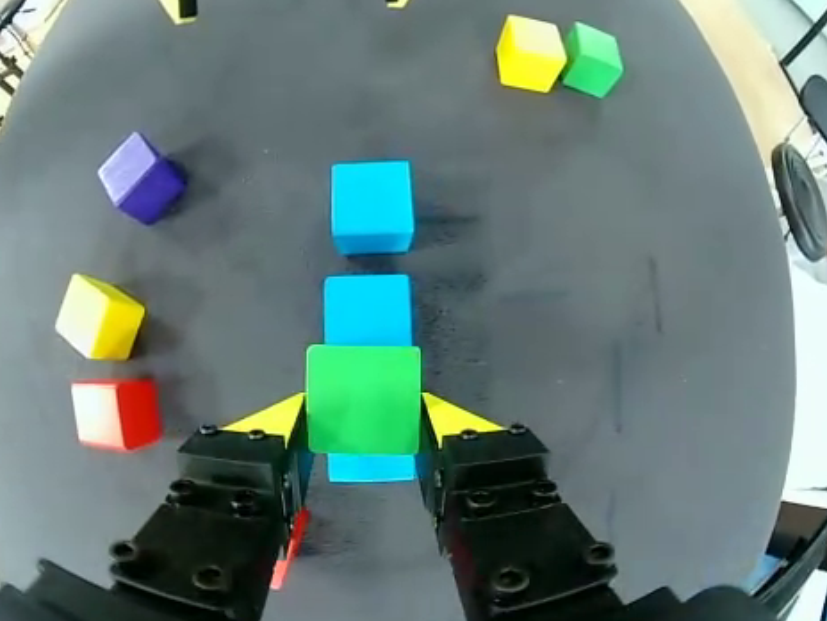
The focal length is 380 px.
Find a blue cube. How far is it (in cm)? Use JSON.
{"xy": [371, 193], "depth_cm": 14.0}
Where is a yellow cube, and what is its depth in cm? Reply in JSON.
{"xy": [530, 50], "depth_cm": 15.9}
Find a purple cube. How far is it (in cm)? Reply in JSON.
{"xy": [145, 184], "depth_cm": 14.9}
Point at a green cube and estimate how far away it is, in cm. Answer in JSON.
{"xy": [362, 389], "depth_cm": 8.8}
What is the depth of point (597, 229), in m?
0.17
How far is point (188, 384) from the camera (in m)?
0.15
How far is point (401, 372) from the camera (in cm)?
9.0
